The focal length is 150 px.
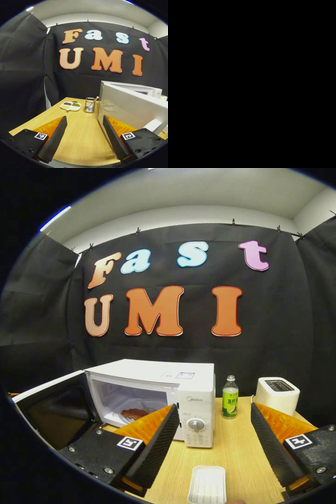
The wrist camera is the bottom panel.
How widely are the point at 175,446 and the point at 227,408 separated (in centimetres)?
26.4

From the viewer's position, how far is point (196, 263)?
2.688 ft

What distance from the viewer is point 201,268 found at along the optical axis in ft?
2.636

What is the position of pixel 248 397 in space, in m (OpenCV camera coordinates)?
(0.392, 0.366, 0.622)

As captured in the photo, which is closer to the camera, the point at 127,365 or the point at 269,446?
the point at 269,446

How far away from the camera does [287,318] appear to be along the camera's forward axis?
0.660 m

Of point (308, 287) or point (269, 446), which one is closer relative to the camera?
point (269, 446)

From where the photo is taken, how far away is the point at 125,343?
3.068 feet

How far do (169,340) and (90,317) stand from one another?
668mm

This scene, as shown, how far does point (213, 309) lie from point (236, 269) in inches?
13.25

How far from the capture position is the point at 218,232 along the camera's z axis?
781 mm

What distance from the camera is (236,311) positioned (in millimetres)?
762

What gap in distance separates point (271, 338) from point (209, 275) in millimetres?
559

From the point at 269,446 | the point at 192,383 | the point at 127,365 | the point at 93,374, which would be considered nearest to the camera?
the point at 269,446

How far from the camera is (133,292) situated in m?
0.906

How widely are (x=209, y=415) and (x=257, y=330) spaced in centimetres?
64.5

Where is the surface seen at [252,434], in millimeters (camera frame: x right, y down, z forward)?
(238, 369, 324)

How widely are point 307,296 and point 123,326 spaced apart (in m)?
1.213

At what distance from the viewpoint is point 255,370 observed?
725 millimetres

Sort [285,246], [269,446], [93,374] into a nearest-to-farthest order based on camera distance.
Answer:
[269,446] → [93,374] → [285,246]

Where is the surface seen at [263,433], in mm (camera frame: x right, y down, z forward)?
(68, 91, 77)

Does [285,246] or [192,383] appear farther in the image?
[285,246]

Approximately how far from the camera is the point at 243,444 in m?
0.287
